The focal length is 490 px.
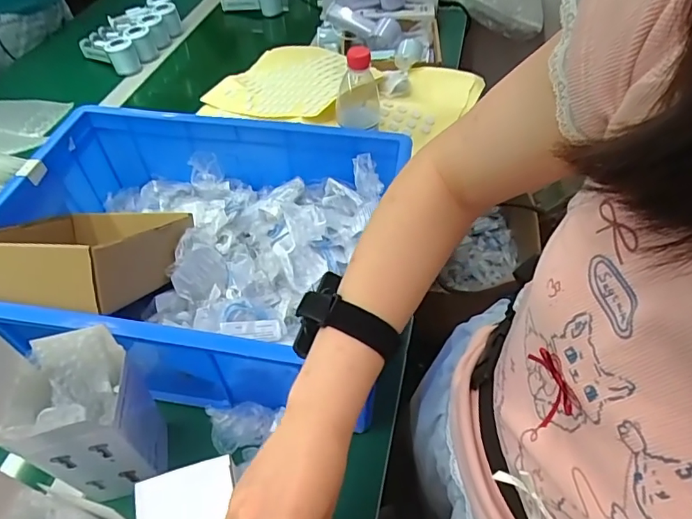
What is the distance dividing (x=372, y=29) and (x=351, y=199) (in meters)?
0.490

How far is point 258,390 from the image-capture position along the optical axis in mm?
539

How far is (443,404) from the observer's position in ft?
1.474

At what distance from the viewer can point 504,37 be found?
1.170m

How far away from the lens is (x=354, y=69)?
0.643m

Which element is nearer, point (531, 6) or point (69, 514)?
point (69, 514)

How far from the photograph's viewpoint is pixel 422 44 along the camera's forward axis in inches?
38.25

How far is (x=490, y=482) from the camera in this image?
35.7 cm

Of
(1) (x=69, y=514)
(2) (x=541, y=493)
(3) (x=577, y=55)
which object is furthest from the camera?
(1) (x=69, y=514)

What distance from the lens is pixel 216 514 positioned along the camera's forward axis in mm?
349

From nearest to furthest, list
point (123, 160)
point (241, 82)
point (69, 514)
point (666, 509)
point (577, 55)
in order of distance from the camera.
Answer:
point (666, 509) < point (577, 55) < point (69, 514) < point (123, 160) < point (241, 82)

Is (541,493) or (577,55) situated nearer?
(577,55)

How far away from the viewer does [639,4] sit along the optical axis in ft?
0.666

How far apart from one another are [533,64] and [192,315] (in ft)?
1.441

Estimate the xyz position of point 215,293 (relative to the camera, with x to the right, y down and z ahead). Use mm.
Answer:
(-156, 40, 582)

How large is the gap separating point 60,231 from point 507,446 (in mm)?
574

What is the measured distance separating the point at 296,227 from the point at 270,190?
0.461 ft

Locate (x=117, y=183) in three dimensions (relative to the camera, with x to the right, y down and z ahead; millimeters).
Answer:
(-350, -117, 748)

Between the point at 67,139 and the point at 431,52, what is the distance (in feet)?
2.174

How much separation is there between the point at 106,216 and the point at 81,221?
0.115 feet

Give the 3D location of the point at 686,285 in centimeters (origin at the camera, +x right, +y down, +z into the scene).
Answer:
(11.8, 0.9, 17.1)

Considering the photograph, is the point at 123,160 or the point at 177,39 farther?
the point at 177,39

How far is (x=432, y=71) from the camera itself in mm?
909
